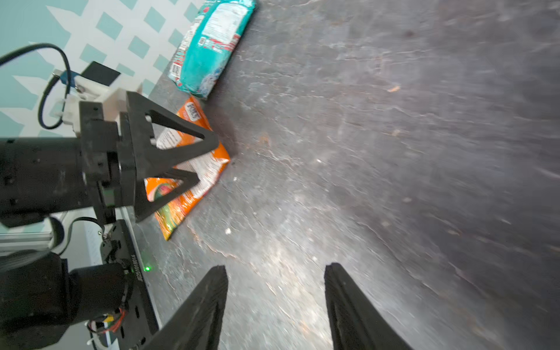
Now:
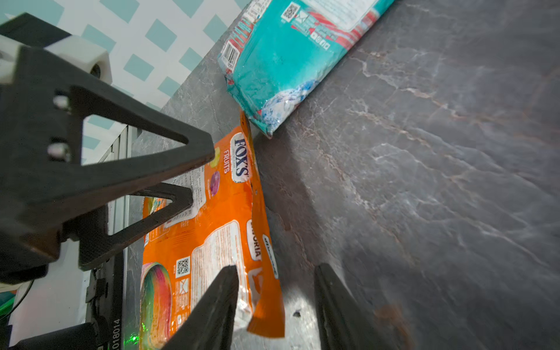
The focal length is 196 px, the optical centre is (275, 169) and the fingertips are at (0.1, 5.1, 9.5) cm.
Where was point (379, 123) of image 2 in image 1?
[248, 76]
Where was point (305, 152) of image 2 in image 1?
[224, 101]
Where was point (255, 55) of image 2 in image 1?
[190, 65]
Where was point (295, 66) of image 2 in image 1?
[209, 64]
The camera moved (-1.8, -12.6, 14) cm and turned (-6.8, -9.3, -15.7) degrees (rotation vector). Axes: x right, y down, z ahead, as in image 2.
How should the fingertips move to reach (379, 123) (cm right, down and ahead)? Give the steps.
In image 1: (248, 76)
Lens distortion: small, but non-square pixels can throw off triangulation
Estimated depth ≈ 11.7 cm
Right of the camera ≈ 6.2 cm
Down from the camera ≈ -2.5 cm
From the fingertips = (right, down, depth) − fingertips = (6.2, -2.5, 11.7) − (0.1, 5.1, 9.5) = (6.1, -7.6, 2.2) cm
If I closed now, would that point be between the fingertips? no
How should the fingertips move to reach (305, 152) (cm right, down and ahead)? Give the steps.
In image 1: (224, 101)
Lens distortion: small, but non-square pixels can throw off triangulation
Estimated depth ≈ 14.1 cm
Right of the camera = (x − centre x) × depth / focal length = (305 − 275) × 14.1 / 196 = 2.2 cm
Down from the camera = (y − centre y) × depth / focal length = (152 − 169) × 14.1 / 196 = -1.2 cm
From the fingertips = (right, down, depth) − fingertips = (2.2, -1.2, 14.1) − (0.1, 5.1, 9.5) = (2.1, -6.3, 4.6) cm
If I closed now, would that point be between the fingertips? no
